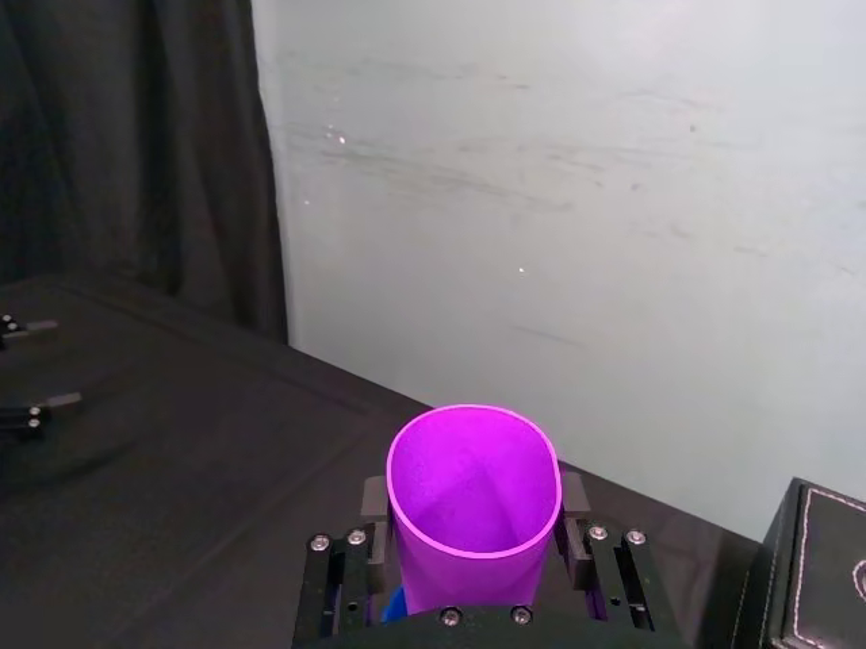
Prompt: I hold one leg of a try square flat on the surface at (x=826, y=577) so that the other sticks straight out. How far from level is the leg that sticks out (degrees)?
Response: 90

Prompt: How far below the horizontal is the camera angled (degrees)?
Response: 28

